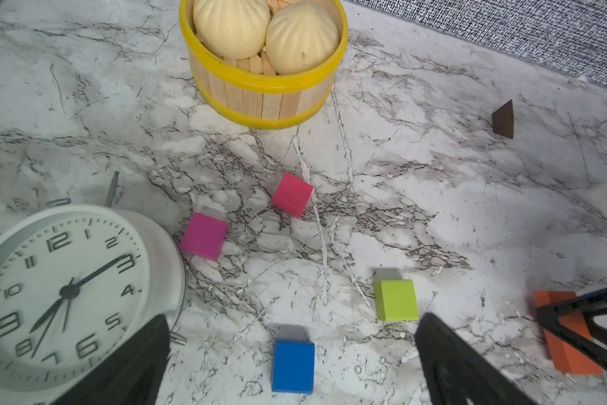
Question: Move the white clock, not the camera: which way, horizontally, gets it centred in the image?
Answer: Right.

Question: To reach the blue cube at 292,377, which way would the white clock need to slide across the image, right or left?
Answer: Right.

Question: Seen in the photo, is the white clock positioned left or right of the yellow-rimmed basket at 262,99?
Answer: Left.

